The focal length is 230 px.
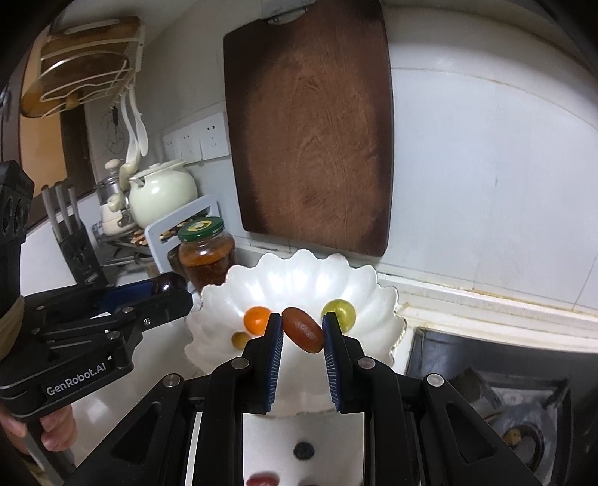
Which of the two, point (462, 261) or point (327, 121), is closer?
point (327, 121)

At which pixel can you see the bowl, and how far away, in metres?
(374, 284), 0.327 metres

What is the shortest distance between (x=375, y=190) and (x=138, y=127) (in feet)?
1.649

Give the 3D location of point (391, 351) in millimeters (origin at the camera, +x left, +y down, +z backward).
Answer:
(-95, 101, -218)

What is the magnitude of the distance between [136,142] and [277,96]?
0.360 m

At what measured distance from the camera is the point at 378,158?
0.825 feet

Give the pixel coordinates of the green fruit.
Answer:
(339, 314)

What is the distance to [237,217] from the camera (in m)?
0.473

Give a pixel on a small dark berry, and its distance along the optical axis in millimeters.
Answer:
(304, 451), 171 millimeters

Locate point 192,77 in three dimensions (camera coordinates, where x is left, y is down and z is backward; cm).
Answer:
(23.5, -38.1, -33.6)

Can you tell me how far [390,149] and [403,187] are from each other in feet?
0.212

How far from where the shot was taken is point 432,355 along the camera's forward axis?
257 mm

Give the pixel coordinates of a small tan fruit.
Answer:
(240, 339)

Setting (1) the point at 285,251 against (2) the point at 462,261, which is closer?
(2) the point at 462,261

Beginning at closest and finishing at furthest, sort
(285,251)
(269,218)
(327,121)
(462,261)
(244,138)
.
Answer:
1. (327,121)
2. (462,261)
3. (244,138)
4. (269,218)
5. (285,251)

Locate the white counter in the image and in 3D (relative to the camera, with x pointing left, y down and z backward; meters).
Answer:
[161,344], at (0.239, 0.148, -0.316)

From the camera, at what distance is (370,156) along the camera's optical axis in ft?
0.838

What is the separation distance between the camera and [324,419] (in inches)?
8.31

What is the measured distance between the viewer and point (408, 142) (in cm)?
24.8

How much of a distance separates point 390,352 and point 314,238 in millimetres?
207

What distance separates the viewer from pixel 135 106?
12.43 inches

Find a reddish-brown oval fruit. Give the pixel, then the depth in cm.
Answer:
[303, 335], 11.0 cm

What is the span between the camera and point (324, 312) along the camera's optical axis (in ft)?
0.999
